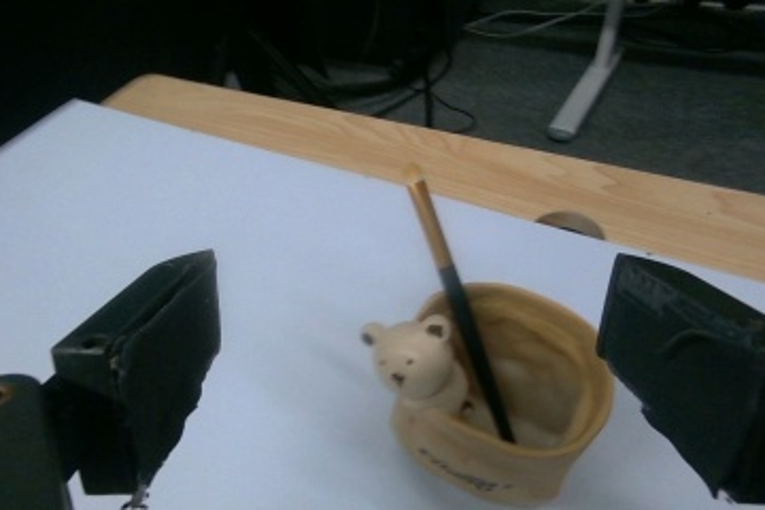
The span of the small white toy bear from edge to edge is 0.03 m.
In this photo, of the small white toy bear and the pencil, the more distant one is the pencil.
